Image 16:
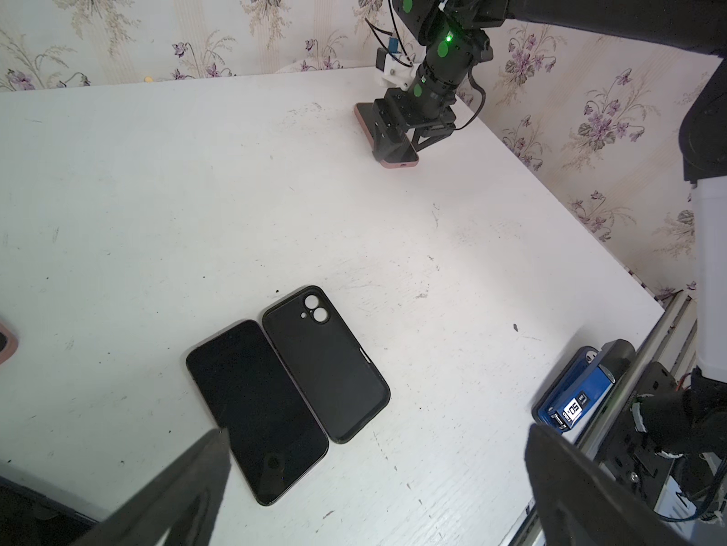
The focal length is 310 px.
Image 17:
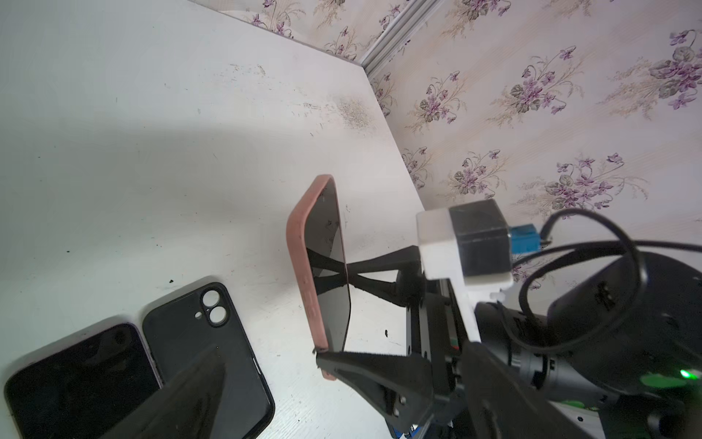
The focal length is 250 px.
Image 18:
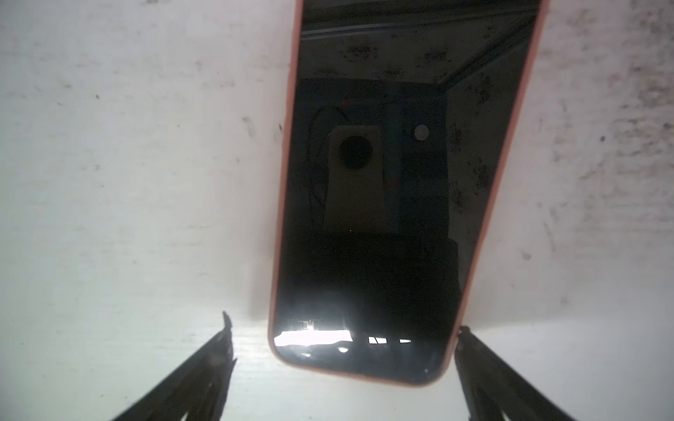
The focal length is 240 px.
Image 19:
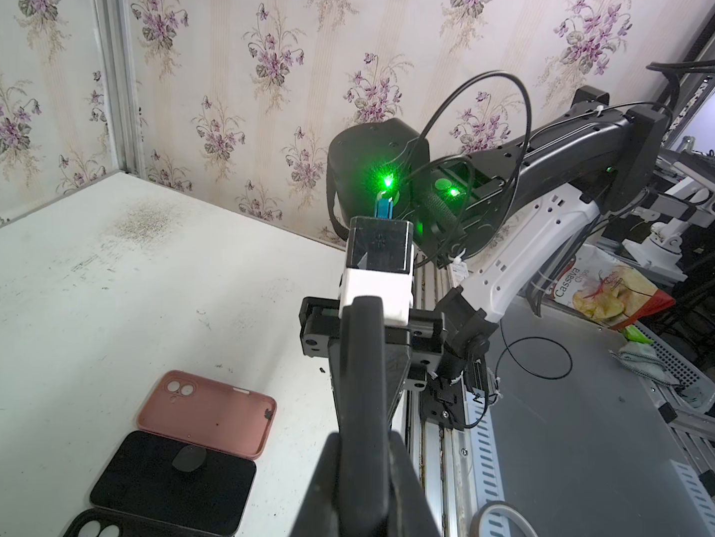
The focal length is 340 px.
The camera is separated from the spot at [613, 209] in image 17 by fifty centimetres.
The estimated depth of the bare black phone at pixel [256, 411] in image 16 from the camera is twenty-nine centimetres.
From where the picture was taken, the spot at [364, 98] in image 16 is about sixty centimetres away.
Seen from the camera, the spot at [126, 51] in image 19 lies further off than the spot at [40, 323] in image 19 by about twenty-four centimetres.
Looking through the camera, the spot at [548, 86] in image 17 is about fifty-three centimetres away.
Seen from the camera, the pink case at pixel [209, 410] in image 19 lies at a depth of forty-three centimetres.
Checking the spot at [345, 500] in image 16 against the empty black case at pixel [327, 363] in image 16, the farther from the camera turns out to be the empty black case at pixel [327, 363] in image 16.
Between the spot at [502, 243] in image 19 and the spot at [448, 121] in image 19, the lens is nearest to the spot at [502, 243] in image 19.
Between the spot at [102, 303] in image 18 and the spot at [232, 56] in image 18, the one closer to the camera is the spot at [232, 56] in image 18.
